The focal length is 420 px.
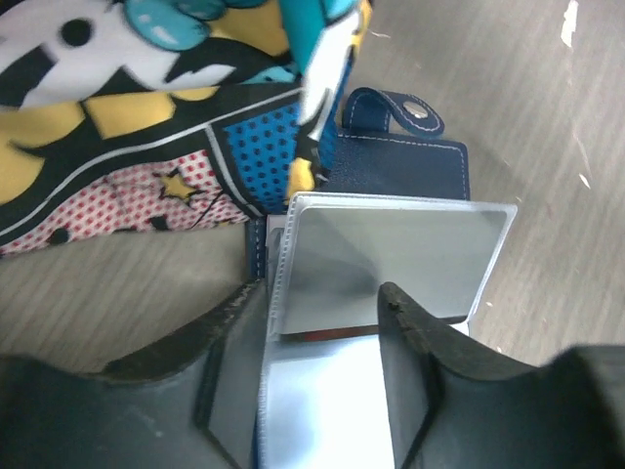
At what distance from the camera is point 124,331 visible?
14.0 centimetres

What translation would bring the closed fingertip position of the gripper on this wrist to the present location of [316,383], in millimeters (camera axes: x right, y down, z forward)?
(-1, 36, 5)

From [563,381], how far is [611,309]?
25.4cm

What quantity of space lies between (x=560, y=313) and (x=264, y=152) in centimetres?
18.5

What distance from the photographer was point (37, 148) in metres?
0.11

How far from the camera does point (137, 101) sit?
0.11m

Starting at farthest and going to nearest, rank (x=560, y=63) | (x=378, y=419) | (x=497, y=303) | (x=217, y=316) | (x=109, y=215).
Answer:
(x=560, y=63), (x=497, y=303), (x=378, y=419), (x=109, y=215), (x=217, y=316)

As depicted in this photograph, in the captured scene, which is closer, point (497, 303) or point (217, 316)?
point (217, 316)

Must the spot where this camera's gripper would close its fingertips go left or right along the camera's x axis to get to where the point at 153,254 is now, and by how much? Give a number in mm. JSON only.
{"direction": "left", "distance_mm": 57}

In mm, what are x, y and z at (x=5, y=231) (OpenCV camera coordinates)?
(-83, -1, 116)

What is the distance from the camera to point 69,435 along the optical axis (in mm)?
39

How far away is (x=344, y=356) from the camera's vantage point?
0.521ft

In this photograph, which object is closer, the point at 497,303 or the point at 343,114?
the point at 343,114

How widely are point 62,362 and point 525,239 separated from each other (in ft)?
0.68

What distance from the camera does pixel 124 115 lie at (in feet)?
0.37

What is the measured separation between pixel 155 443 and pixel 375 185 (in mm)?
139

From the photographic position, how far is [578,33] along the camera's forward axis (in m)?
0.23

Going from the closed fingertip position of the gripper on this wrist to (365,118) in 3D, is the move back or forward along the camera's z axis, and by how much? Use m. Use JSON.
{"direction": "forward", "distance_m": 0.027}

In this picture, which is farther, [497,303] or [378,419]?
[497,303]

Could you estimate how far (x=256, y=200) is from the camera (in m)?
0.14

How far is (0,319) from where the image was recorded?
0.420 feet

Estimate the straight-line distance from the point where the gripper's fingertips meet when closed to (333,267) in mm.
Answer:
11

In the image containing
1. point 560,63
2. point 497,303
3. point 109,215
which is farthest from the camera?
point 560,63

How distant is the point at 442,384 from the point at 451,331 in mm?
35

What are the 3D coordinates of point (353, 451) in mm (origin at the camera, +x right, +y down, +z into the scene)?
(16, 83, 159)

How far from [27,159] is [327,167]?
0.09 metres

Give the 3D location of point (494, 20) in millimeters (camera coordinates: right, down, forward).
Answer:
(93, -109, 211)
